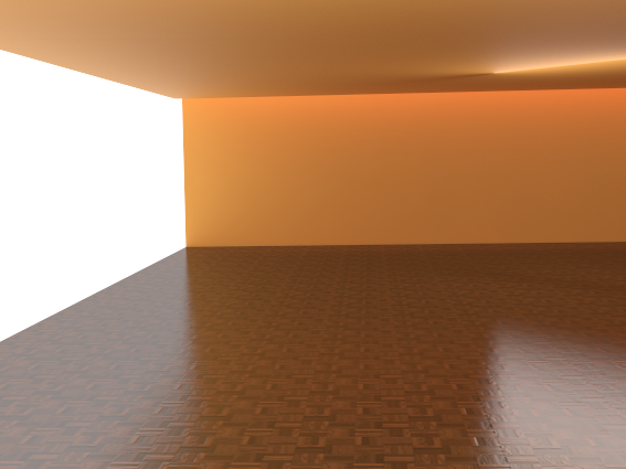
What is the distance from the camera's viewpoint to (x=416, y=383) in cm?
452

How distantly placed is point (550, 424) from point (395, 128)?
7.70m

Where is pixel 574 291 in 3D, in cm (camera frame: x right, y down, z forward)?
(195, 43, 735)

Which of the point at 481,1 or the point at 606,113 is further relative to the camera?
the point at 606,113

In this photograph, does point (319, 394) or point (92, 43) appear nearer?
point (319, 394)

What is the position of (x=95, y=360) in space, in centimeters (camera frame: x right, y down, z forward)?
(-114, 66, 514)

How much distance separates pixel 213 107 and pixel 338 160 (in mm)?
1580

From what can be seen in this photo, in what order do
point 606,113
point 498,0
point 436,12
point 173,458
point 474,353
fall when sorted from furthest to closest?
point 606,113 → point 474,353 → point 436,12 → point 498,0 → point 173,458

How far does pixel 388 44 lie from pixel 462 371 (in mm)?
2170

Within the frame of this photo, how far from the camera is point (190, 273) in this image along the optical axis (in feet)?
29.3

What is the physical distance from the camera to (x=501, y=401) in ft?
13.7

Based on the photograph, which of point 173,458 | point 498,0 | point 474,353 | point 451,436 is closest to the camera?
point 173,458

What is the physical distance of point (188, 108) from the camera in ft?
37.3

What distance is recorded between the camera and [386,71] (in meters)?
7.83

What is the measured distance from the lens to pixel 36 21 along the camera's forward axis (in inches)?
181

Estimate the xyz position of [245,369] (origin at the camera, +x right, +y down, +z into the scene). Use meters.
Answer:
(-0.34, 0.67, 4.87)

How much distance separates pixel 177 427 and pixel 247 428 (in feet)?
0.92

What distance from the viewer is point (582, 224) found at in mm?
11236

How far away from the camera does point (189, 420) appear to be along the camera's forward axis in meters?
3.93

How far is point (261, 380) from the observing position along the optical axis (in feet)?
15.2

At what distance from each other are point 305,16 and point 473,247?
658 centimetres

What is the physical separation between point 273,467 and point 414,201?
818 centimetres
